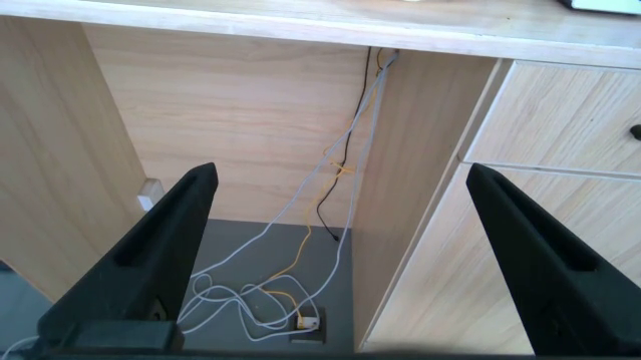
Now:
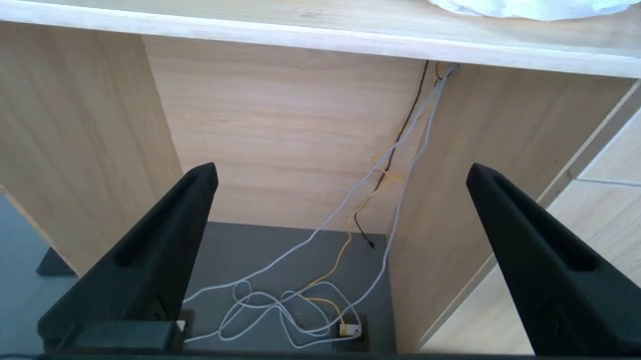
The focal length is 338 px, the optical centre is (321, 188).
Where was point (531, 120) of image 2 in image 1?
[438, 105]
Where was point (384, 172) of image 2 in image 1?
[339, 165]
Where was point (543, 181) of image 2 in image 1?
[442, 166]
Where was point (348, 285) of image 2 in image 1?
[307, 278]
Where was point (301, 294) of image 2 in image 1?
[261, 287]
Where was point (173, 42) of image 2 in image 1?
[115, 34]
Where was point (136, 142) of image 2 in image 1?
[81, 135]
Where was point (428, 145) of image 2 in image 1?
[377, 137]
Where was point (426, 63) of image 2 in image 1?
[369, 53]
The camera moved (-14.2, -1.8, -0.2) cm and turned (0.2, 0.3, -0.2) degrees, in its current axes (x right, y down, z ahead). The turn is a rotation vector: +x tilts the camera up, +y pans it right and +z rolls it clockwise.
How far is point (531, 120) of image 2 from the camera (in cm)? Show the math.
Same point in image 1: (438, 105)
Lens distortion: small
Without the rotation = (438, 105) rotated by (-0.2, -0.3, 0.2) degrees = (436, 107)
Parallax in x = 436 - 531 = -95 px
Pixels from centre = 436 - 321 = 115 px
Depth = (focal length × move right - pixels from centre × move ahead) / parallax = (338 × (-14.2) - 115 × (-0.2)) / (-95) = (-4799.6 - (-23)) / (-95) = -4776.6 / (-95) = 50.3 cm
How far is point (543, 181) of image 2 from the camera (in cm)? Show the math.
Same point in image 1: (442, 166)
Lens distortion: small
Without the rotation = (442, 166) rotated by (-0.2, -0.3, 0.2) degrees = (440, 168)
Parallax in x = 440 - 543 = -103 px
Pixels from centre = 440 - 321 = 119 px
Depth = (focal length × move right - pixels from centre × move ahead) / parallax = (338 × (-14.2) - 119 × (-0.2)) / (-103) = (-4799.6 - (-23.8)) / (-103) = -4775.8 / (-103) = 46.4 cm
